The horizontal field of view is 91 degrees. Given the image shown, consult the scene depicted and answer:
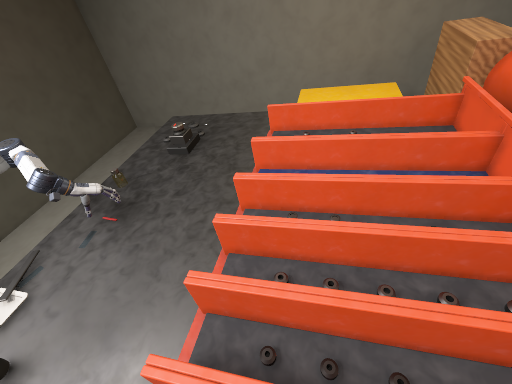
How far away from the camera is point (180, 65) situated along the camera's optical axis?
119.98 inches

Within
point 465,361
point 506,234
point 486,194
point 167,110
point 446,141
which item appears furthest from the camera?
point 167,110

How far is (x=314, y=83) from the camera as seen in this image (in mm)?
2833

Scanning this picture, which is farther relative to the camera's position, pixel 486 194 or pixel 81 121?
pixel 81 121

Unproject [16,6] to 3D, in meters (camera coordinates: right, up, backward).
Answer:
(-2.188, 1.695, -2.319)

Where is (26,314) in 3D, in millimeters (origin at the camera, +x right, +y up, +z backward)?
(-720, -384, -796)

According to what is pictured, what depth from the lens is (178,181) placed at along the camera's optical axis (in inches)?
48.30

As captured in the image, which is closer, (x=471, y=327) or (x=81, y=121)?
(x=471, y=327)

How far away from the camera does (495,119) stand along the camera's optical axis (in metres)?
0.860

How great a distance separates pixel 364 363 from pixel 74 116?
349.5 centimetres

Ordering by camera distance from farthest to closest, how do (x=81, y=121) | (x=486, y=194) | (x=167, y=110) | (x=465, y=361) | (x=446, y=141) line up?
(x=167, y=110), (x=81, y=121), (x=446, y=141), (x=486, y=194), (x=465, y=361)

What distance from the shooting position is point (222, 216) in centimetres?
73.1

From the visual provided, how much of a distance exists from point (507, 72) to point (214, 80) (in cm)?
261.6

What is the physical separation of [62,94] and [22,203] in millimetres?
1215

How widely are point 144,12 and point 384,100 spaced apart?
2.850 metres

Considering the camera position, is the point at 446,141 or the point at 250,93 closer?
the point at 446,141

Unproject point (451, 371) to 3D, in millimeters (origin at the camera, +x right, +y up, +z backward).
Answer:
(385, -353, -500)

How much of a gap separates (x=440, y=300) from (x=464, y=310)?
147mm

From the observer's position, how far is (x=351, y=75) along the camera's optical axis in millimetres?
2695

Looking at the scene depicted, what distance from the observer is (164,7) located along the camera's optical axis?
2.677m

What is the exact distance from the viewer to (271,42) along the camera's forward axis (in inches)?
104.86

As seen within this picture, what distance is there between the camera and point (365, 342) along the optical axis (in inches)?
22.03

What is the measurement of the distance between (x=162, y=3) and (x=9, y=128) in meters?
1.912
